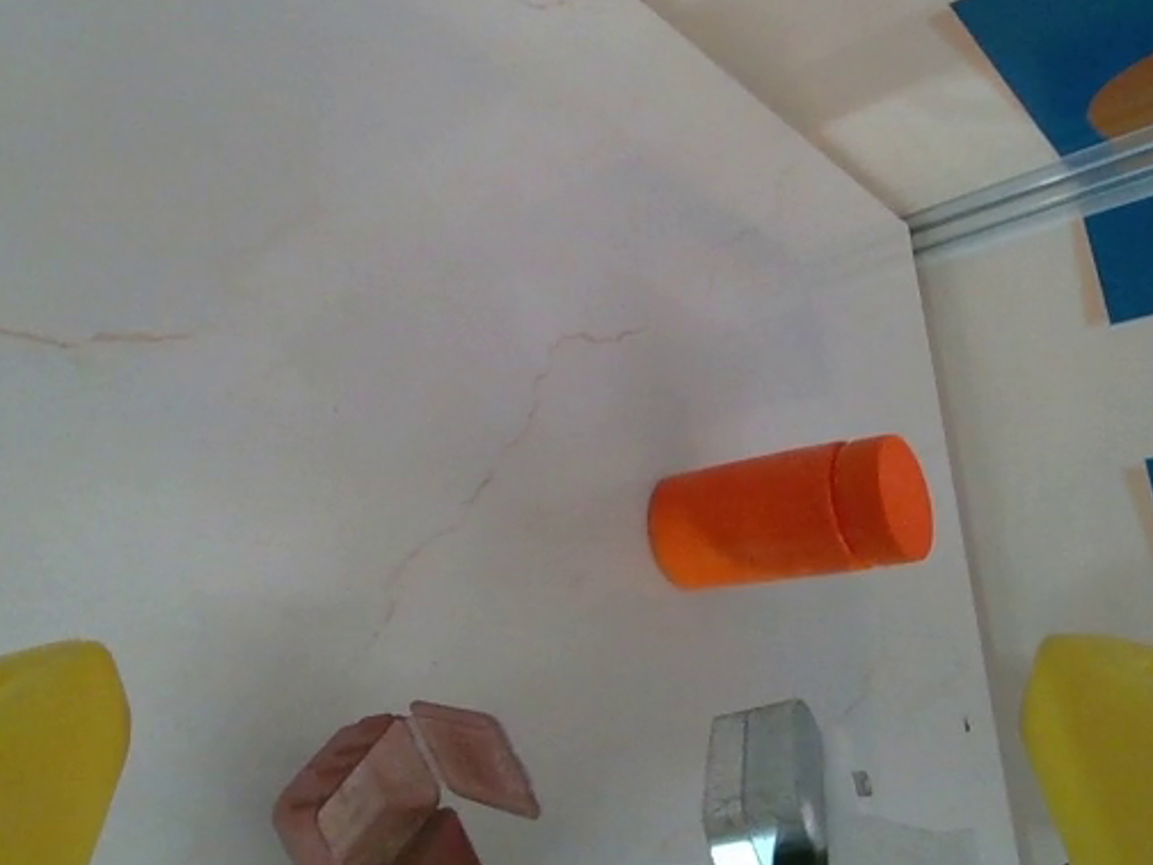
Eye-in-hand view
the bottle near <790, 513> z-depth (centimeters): 36
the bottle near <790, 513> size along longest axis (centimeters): 12
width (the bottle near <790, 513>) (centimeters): 5
